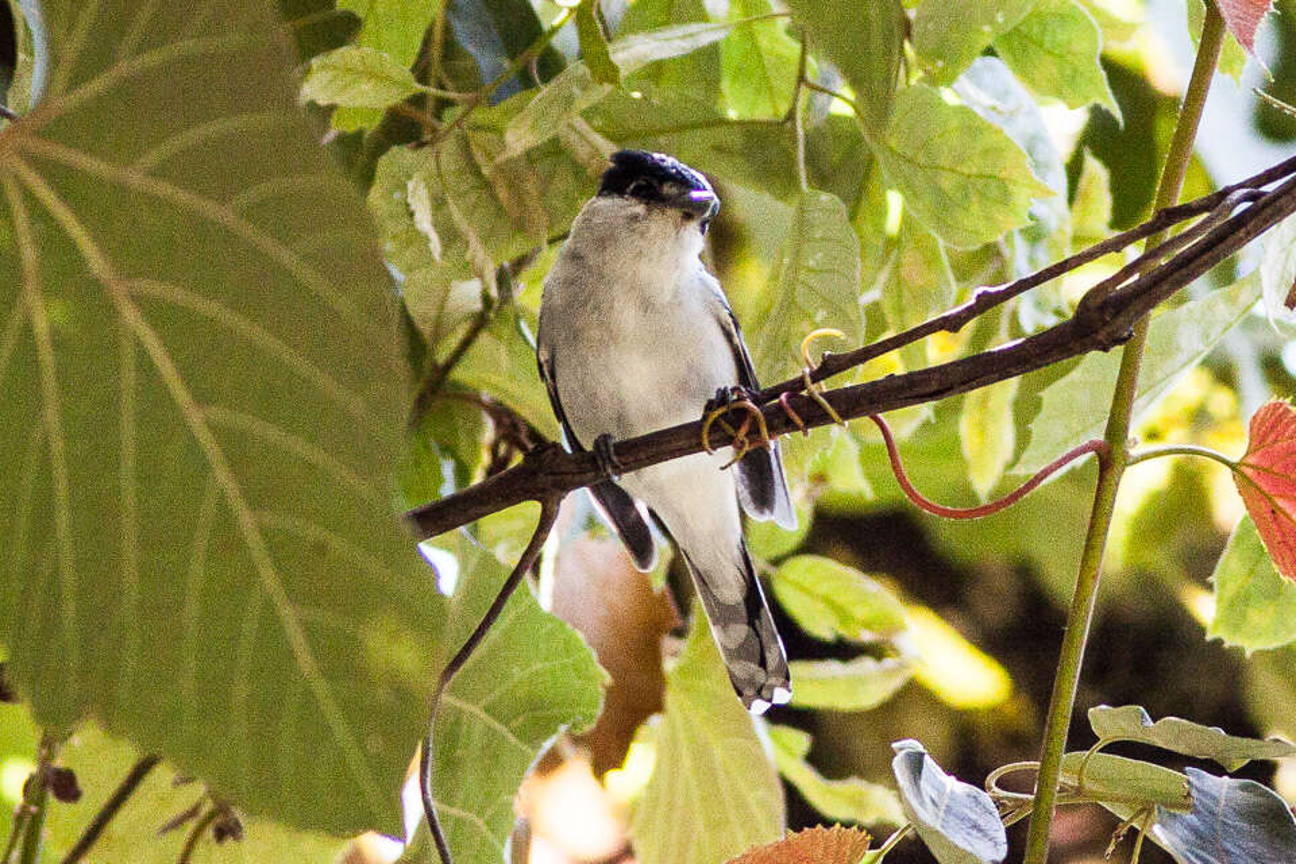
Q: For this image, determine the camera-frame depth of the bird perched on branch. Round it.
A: 51 cm
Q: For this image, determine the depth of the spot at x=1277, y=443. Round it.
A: 33 cm
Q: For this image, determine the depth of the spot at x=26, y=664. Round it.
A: 25 cm
